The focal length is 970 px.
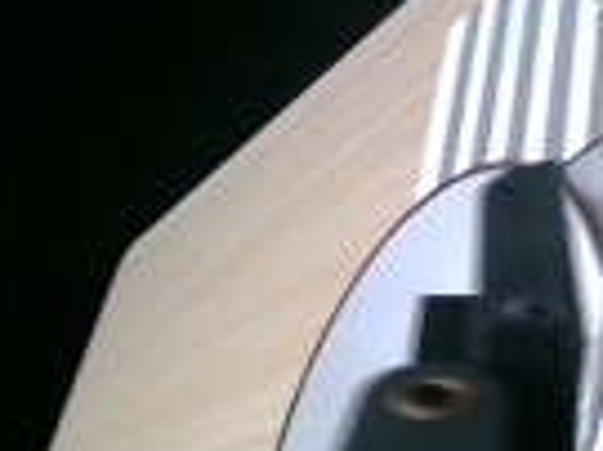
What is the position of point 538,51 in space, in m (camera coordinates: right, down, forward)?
(0.090, -0.066, 0.358)

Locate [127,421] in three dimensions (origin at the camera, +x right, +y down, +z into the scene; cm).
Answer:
(-10.4, 12.2, 64.6)

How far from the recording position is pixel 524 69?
1.189 feet

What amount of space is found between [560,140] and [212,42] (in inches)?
56.24

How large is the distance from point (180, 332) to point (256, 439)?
7.41 inches

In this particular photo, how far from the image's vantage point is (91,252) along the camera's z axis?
1.51 m

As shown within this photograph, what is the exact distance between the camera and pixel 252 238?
1.891 feet

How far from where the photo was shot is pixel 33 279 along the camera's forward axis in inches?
57.58

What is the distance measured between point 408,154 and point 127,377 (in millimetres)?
337

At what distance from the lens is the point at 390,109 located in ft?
1.53

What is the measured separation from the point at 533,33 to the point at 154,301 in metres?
0.42

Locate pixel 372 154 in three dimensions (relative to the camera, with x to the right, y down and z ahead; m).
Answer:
(0.035, -0.034, 0.463)

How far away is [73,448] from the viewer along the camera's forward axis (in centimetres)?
74.1

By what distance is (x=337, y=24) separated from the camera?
70.02 inches

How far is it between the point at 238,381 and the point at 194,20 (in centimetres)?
127.4

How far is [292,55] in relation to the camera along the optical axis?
1.76 metres

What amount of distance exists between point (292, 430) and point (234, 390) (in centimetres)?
27.0

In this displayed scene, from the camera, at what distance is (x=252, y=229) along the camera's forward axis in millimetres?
585
